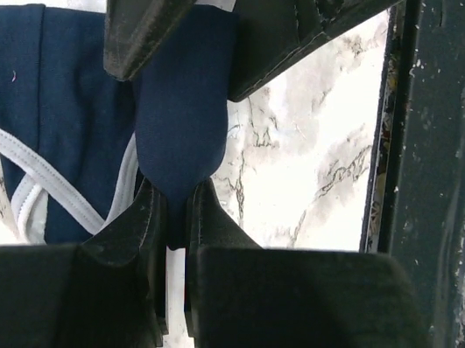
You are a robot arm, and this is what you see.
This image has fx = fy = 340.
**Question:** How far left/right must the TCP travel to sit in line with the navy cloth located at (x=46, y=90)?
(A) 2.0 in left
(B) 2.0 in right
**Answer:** (A)

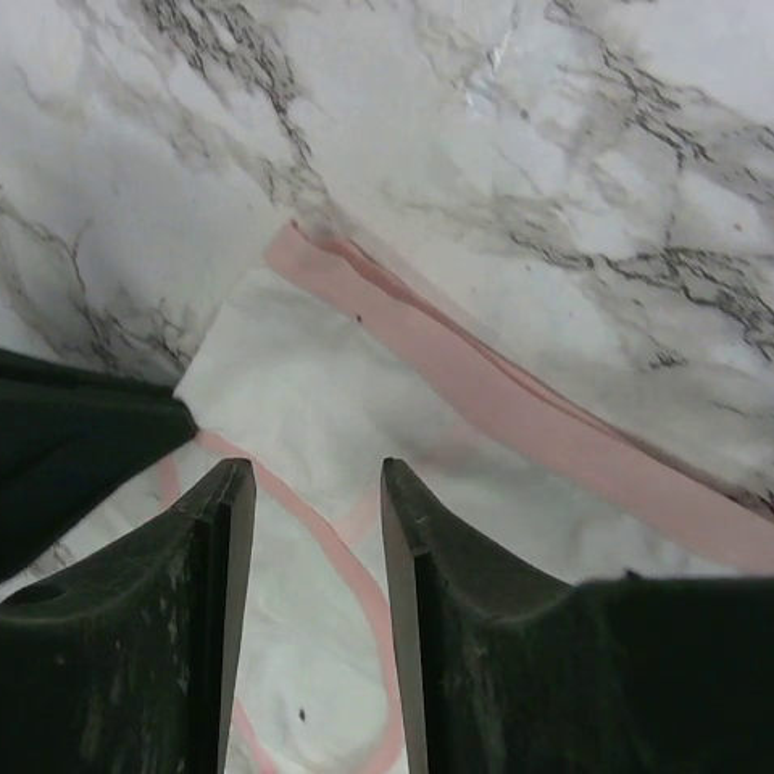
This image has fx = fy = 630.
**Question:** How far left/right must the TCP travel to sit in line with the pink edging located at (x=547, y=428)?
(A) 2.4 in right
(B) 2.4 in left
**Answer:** (A)

